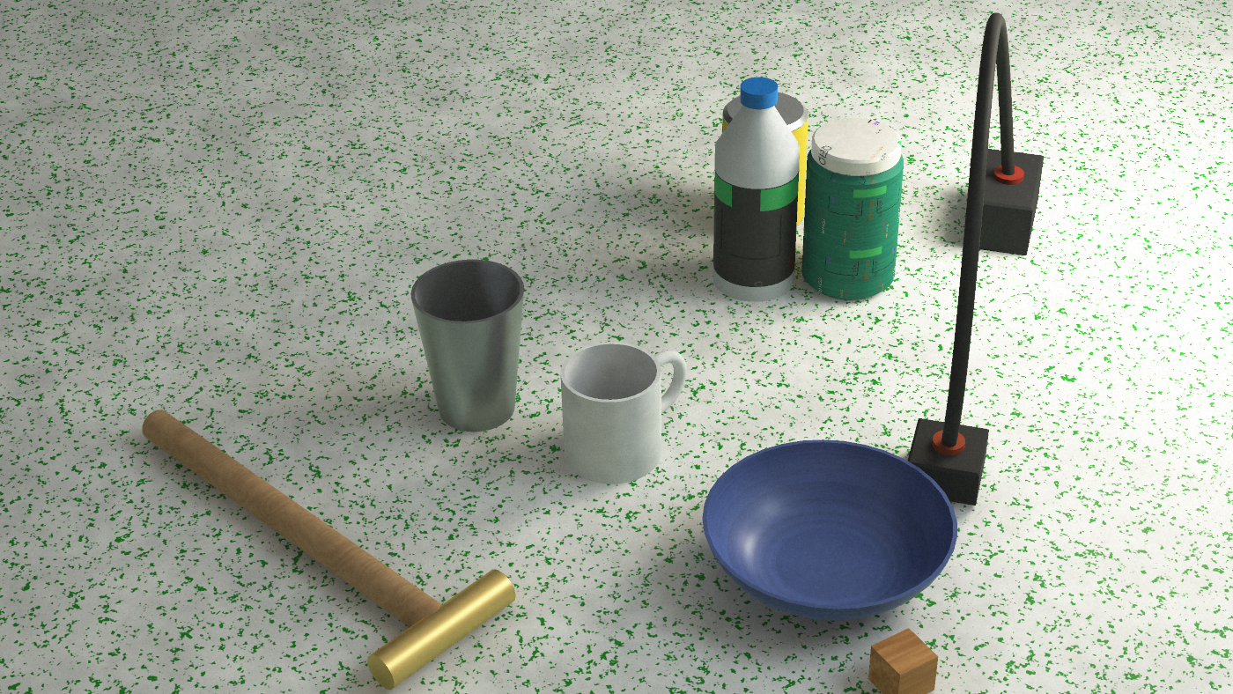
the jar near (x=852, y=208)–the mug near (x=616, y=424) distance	1 foot
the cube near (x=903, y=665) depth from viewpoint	4 feet
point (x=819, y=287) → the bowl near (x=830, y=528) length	1 foot
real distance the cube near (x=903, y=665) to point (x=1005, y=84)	2 feet
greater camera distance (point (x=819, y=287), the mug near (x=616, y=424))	point (x=819, y=287)
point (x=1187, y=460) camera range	5 feet
